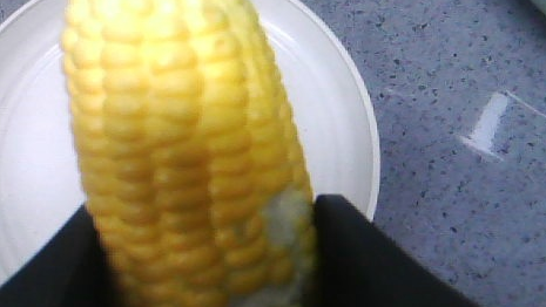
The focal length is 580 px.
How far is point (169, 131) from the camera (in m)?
0.09
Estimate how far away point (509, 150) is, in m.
0.27
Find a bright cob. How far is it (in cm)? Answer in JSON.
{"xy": [196, 186], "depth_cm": 9.4}
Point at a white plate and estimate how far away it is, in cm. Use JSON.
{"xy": [6, 185], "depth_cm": 26.1}
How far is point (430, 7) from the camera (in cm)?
29.9
